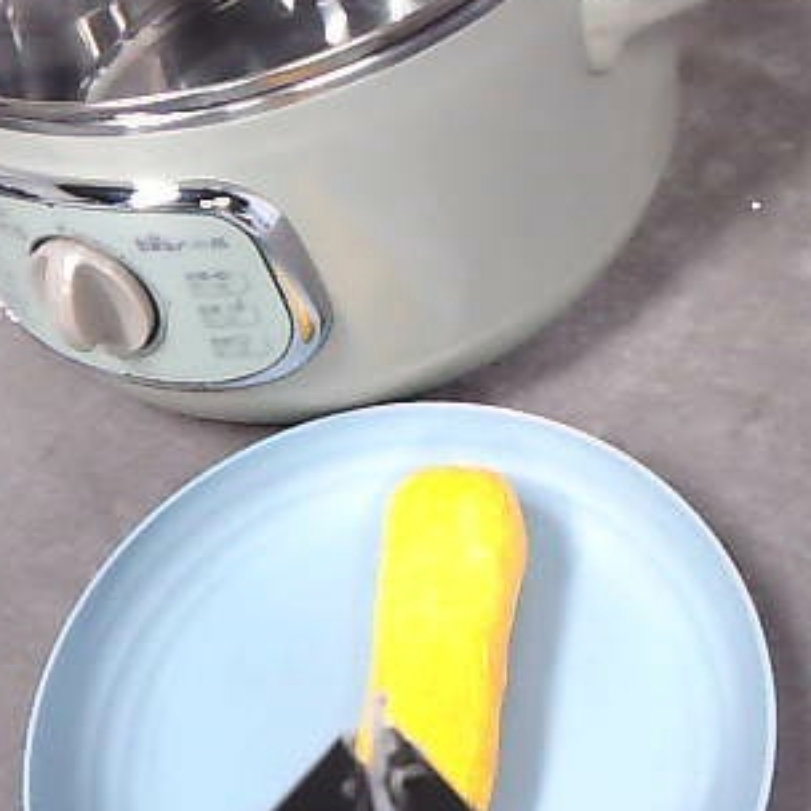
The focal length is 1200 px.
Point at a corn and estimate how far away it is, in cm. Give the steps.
Position in the image: (454, 622)
Edges: (375, 624), (510, 643)
Size in pixels = √((510 − 375)² + (643 − 624)²) = 136 px
True size ≈ 3.7 cm
Depth = focal length × true size / size in pixels = 1200 × 3.7 / 136 = 32.6 cm
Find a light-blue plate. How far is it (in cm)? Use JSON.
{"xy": [193, 697], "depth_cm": 35.7}
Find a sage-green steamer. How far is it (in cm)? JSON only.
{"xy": [409, 193], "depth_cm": 31.9}
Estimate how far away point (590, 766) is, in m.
0.317
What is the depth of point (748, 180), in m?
0.429
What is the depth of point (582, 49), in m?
0.321
